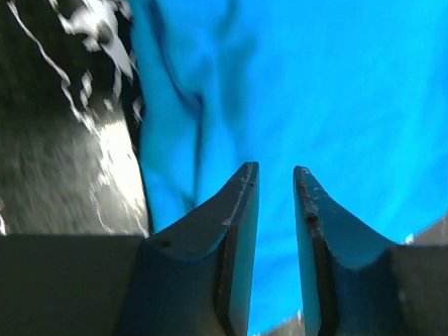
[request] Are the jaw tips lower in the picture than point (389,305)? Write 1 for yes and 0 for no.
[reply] 0
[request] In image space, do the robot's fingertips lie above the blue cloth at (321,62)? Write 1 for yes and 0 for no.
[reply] 0
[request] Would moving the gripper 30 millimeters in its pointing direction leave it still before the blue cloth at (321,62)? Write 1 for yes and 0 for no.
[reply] 1
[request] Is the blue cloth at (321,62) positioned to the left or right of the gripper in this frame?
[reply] Right
